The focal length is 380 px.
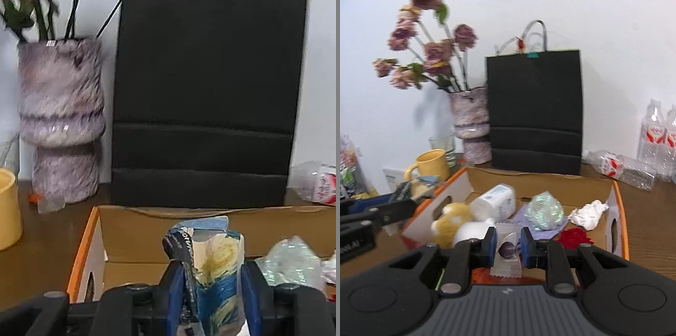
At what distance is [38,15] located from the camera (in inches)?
17.95

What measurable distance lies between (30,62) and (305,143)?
466 millimetres

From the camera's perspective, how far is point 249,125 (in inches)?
20.11

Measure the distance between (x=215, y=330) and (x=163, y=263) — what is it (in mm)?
301

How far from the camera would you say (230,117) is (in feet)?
1.672

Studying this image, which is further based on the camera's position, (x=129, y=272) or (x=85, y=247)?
(x=129, y=272)

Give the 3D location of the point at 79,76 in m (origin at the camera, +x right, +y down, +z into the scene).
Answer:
(-0.123, -0.123, 0.501)

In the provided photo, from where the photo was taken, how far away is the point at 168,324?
0.097m

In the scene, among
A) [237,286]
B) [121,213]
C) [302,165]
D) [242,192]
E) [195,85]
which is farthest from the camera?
[302,165]

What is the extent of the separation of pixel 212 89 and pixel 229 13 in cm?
10.4

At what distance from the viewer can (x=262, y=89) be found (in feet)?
1.621

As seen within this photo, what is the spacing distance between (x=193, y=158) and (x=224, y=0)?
0.724ft

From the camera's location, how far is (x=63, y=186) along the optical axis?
556mm

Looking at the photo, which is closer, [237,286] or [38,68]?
[237,286]

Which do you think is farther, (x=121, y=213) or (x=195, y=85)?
(x=195, y=85)

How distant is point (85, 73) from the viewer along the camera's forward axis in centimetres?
50.8

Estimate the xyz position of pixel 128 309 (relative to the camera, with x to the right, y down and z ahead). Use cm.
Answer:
(-1.0, 3.4, 8.9)

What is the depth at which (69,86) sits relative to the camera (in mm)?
498

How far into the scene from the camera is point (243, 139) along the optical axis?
0.518 metres

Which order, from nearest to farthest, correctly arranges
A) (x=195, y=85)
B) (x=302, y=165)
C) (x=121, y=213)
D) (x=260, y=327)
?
(x=260, y=327) → (x=121, y=213) → (x=195, y=85) → (x=302, y=165)

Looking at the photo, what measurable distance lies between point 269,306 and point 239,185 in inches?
17.61

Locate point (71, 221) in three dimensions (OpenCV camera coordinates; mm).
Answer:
(-137, 74, 520)

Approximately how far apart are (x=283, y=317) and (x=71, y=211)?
1.590 ft
